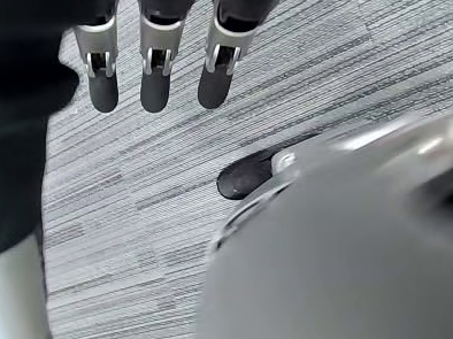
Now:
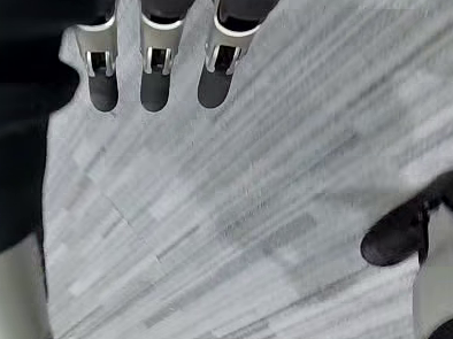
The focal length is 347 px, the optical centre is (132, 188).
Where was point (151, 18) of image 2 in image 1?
on the gripper
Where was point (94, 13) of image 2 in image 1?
on the gripper
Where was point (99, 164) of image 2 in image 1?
out of view
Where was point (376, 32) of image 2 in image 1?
hidden
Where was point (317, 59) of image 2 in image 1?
hidden
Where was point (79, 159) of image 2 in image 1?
out of view
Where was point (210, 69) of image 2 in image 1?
on the gripper
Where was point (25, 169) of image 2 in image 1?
on the gripper
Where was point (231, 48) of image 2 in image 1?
on the gripper
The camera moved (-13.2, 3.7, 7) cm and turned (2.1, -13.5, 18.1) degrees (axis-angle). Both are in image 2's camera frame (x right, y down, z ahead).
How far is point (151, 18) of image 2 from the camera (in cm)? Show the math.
Match in image 1: it moves with the camera, so can't triangulate
Depth ≈ 13.4 cm
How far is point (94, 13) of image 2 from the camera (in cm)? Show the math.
Match in image 1: it moves with the camera, so can't triangulate
Depth ≈ 6.2 cm
